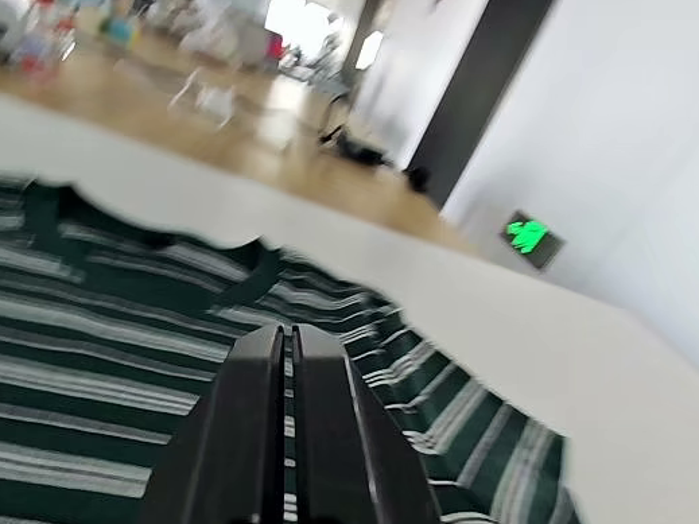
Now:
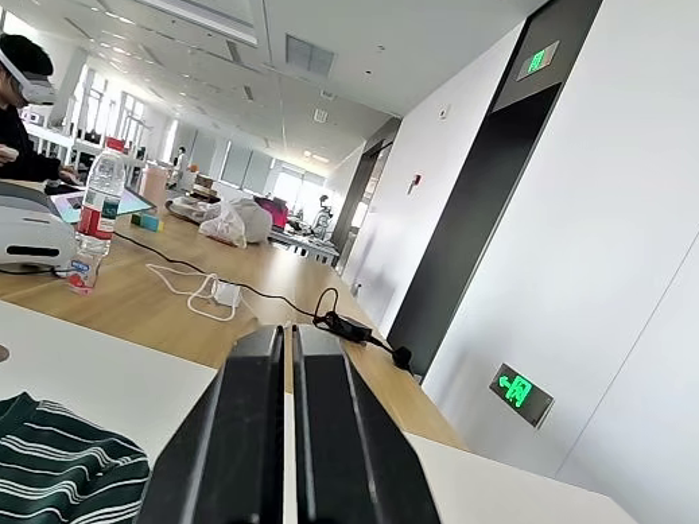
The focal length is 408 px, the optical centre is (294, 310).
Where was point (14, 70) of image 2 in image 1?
out of view
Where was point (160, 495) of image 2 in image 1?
on the gripper
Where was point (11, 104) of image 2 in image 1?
out of view
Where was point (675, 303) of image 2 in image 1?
out of view
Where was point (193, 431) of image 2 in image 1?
on the gripper
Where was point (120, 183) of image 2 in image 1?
out of view
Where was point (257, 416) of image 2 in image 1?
on the gripper
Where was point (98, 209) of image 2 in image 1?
out of view
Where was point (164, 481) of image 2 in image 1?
on the gripper
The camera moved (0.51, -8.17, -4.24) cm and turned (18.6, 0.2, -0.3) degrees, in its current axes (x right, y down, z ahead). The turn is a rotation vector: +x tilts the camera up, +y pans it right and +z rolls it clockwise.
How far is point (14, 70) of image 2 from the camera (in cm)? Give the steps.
In image 1: out of view, so can't triangulate
Depth ≈ 148.9 cm
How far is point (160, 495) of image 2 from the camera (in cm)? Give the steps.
In image 1: it moves with the camera, so can't triangulate
Depth ≈ 5.9 cm
